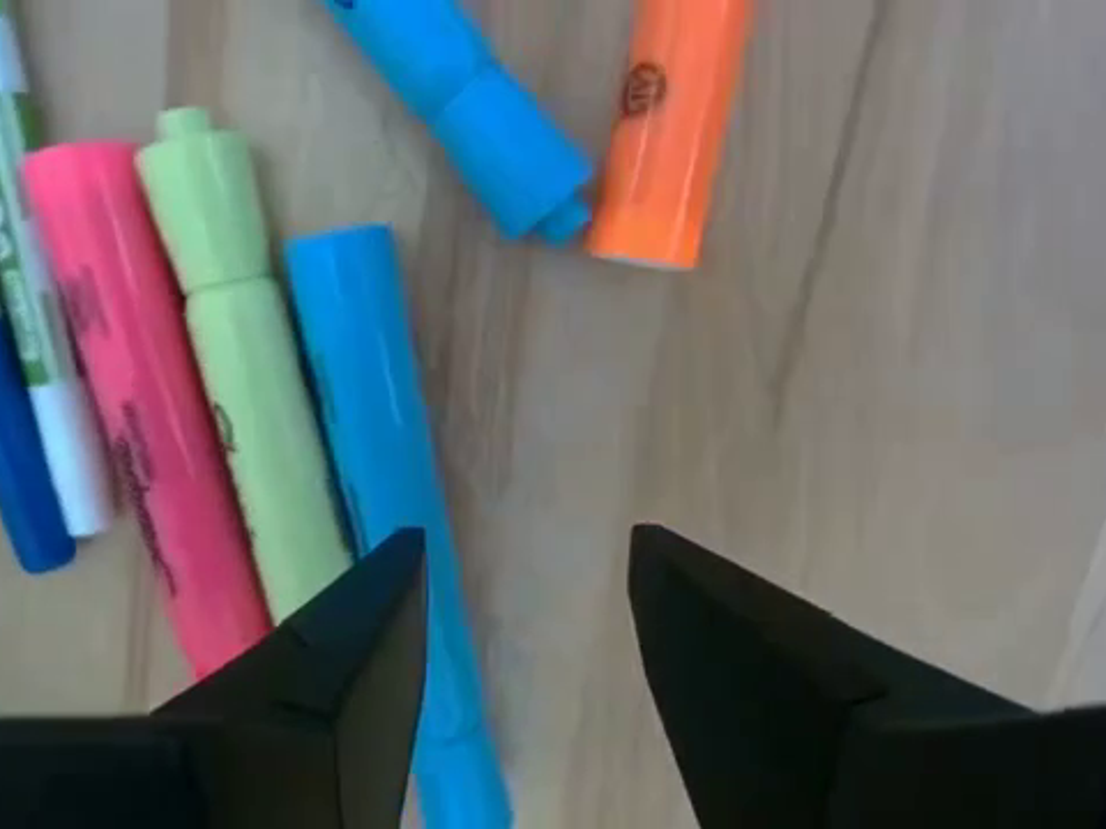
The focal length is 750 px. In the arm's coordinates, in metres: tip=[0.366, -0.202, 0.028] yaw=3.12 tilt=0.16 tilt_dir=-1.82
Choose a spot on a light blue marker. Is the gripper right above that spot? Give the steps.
Light blue marker: at (388, 464)
Spot straight below the gripper: (495, 481)
Offset right in the image ~ -0.020 m
Offset up in the image ~ 0.008 m
Image right, in the arm's axes = (cos(yaw), sin(yaw)) = (cos(3.12), sin(3.12)) = (-1.000, 0.022)
Image up, in the arm's axes = (-sin(yaw), cos(yaw)) = (-0.022, -1.000)
Move = offset right * image right + offset up * image up = -0.020 * (-1.000, 0.022) + 0.008 * (-0.022, -1.000) = (0.020, -0.008) m
Target = tip + move = (0.366, -0.202) + (0.020, -0.008) = (0.386, -0.210) m
Distance to move = sqrt(0.020**2 + (-0.008)**2) = 0.022 m
Lined up (within 0.02 m)? 0.022 >= 0.02, so no
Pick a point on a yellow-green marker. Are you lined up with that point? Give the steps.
Yellow-green marker: at (243, 371)
Spot straight below the gripper: (495, 481)
Offset right in the image ~ -0.045 m
Offset up in the image ~ 0.023 m
Image right, in the arm's axes = (cos(yaw), sin(yaw)) = (cos(3.12), sin(3.12)) = (-1.000, 0.022)
Image up, in the arm's axes = (-sin(yaw), cos(yaw)) = (-0.022, -1.000)
Move = offset right * image right + offset up * image up = -0.045 * (-1.000, 0.022) + 0.023 * (-0.022, -1.000) = (0.044, -0.024) m
Target = tip + move = (0.366, -0.202) + (0.044, -0.024) = (0.410, -0.226) m
Distance to move = sqrt(0.044**2 + (-0.024)**2) = 0.050 m
Lined up (within 0.02 m)? 0.050 >= 0.02, so no
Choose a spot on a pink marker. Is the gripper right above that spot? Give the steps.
Pink marker: at (134, 392)
Spot straight below the gripper: (495, 481)
Offset right in the image ~ -0.063 m
Offset up in the image ~ 0.020 m
Image right, in the arm's axes = (cos(yaw), sin(yaw)) = (cos(3.12), sin(3.12)) = (-1.000, 0.022)
Image up, in the arm's axes = (-sin(yaw), cos(yaw)) = (-0.022, -1.000)
Move = offset right * image right + offset up * image up = -0.063 * (-1.000, 0.022) + 0.020 * (-0.022, -1.000) = (0.063, -0.021) m
Target = tip + move = (0.366, -0.202) + (0.063, -0.021) = (0.429, -0.223) m
Distance to move = sqrt(0.063**2 + (-0.021)**2) = 0.066 m
Lined up (within 0.02 m)? 0.066 >= 0.02, so no
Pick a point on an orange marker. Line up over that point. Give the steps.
Orange marker: at (673, 125)
Spot straight below the gripper: (495, 481)
Offset right in the image ~ 0.026 m
Offset up in the image ~ 0.063 m
Image right, in the arm's axes = (cos(yaw), sin(yaw)) = (cos(3.12), sin(3.12)) = (-1.000, 0.022)
Image up, in the arm's axes = (-sin(yaw), cos(yaw)) = (-0.022, -1.000)
Move = offset right * image right + offset up * image up = 0.026 * (-1.000, 0.022) + 0.063 * (-0.022, -1.000) = (-0.027, -0.062) m
Target = tip + move = (0.366, -0.202) + (-0.027, -0.062) = (0.339, -0.264) m
Distance to move = sqrt((-0.027)**2 + (-0.062)**2) = 0.068 m
Lined up already (within 0.02 m)? 0.068 >= 0.02, so no
